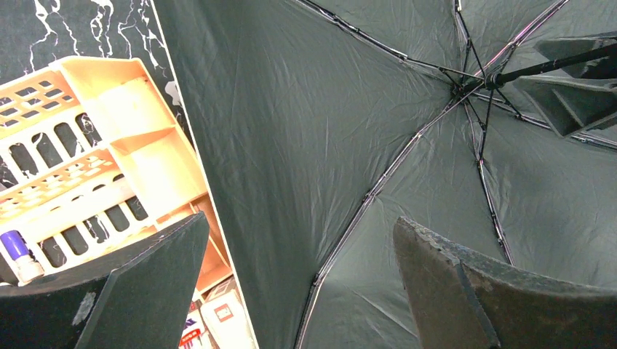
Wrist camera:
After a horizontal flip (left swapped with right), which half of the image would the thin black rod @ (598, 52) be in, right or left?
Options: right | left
left
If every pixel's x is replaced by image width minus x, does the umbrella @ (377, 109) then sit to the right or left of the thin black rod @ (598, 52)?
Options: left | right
right
